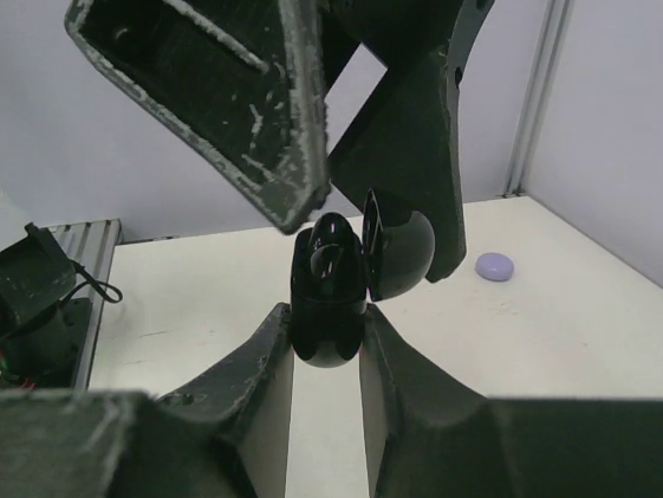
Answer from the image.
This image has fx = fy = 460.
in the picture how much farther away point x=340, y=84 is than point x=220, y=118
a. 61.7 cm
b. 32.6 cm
a
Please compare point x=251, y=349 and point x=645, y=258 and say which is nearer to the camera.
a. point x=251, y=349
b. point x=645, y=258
a
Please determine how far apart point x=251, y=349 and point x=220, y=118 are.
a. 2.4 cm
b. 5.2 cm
b
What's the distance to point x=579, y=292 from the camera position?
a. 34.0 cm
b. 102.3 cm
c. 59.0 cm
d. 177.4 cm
c
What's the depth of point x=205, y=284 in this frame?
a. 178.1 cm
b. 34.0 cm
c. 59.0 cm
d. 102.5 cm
c
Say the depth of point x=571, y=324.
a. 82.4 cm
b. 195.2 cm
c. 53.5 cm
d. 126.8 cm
c
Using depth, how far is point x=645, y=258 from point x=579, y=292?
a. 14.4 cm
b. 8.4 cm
a
